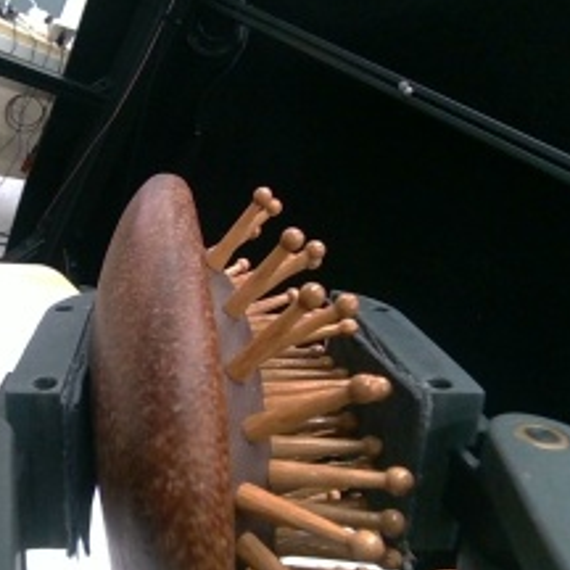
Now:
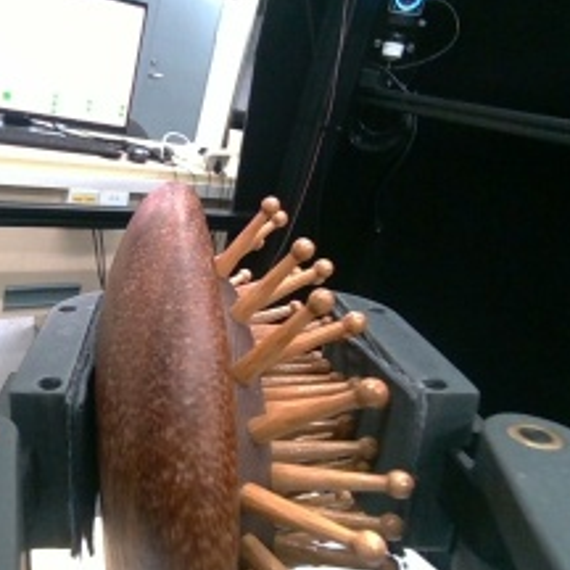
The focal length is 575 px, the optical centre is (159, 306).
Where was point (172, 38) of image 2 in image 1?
out of view
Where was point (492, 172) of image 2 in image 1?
[296, 94]
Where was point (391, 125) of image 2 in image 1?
[225, 33]
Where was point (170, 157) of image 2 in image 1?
[14, 16]
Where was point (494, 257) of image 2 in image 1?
[283, 170]
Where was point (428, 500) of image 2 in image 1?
on the gripper
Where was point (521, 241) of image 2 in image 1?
[305, 158]
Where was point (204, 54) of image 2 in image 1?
out of view
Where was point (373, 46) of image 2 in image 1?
out of view
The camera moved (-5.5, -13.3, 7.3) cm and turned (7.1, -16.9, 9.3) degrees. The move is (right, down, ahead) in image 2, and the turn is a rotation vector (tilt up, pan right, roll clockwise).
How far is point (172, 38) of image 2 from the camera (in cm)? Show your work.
Match in image 1: out of view, so can't triangulate
Depth: about 425.1 cm
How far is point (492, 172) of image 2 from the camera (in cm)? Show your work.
Match in image 1: (296, 94)
Lens distortion: small
Without the rotation = (296, 94) rotated by (-7.1, 16.9, -9.3) degrees = (449, 118)
Disparity in y = 118 - 172 = -54 px
Pixels from centre = 118 - 306 = -188 px
Depth = (focal length * move down - pixels from centre * move ahead) / disparity = (575 * (-13.3) - (-188) * 7.3) / (-54) = (-7647.5 - (-1372.4)) / (-54) = -6275.1 / (-54) = 116.2 cm
